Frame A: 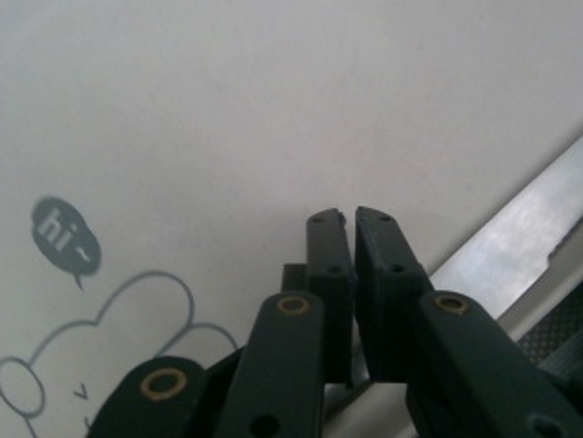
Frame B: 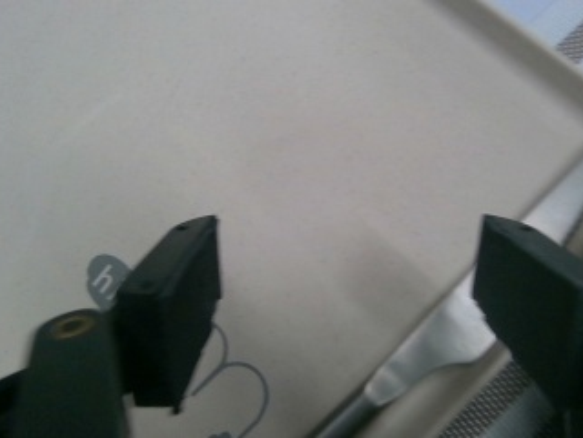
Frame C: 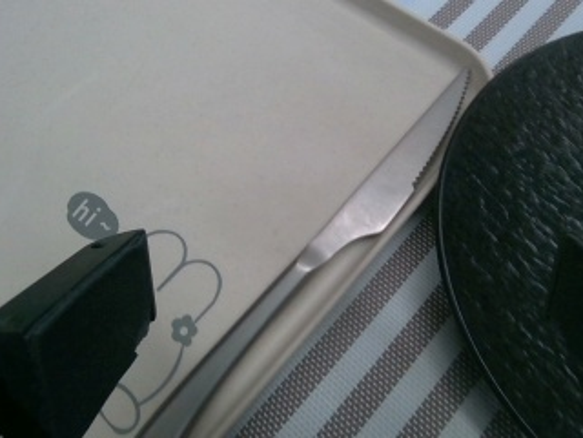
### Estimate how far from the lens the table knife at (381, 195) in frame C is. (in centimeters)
17.6 cm

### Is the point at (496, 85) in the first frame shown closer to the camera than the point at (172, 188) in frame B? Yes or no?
Yes

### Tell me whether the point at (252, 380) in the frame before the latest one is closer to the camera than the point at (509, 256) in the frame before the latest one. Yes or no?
No

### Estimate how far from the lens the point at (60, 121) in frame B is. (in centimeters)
18.1 cm

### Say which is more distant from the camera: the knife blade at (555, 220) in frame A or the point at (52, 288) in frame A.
The point at (52, 288) in frame A

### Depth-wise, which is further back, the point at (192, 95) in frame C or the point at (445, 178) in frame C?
The point at (192, 95) in frame C

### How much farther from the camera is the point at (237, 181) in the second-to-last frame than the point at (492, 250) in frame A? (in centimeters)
4.8 cm

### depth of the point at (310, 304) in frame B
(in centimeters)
14.8 cm

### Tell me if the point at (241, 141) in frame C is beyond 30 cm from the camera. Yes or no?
No

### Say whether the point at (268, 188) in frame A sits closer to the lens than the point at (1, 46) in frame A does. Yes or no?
Yes

